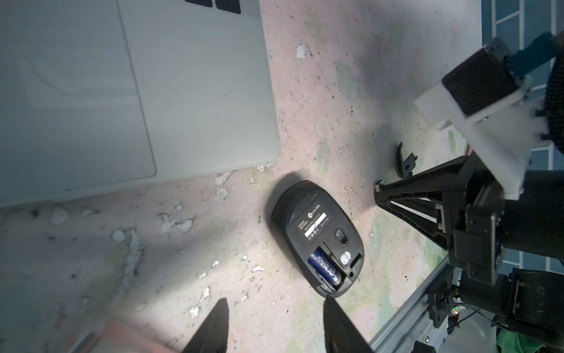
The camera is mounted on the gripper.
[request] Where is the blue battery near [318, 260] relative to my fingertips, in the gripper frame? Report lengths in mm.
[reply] The TCP reaches the blue battery near [318, 260] after a tool-frame translation of 32 millimeters to the right, 25 millimeters down and 48 millimeters forward.
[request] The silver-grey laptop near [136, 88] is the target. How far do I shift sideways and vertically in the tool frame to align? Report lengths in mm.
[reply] Go 71 millimeters to the left and 85 millimeters up.
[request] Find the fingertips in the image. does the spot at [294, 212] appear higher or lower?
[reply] In the image, the spot at [294, 212] appears higher than the fingertips.
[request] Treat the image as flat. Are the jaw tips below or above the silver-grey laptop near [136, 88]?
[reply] In the image, the jaw tips are below the silver-grey laptop near [136, 88].
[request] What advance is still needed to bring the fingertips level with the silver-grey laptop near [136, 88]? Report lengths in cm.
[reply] The silver-grey laptop near [136, 88] is 4.9 centimeters ahead.
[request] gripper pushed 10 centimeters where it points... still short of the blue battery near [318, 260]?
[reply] Nope
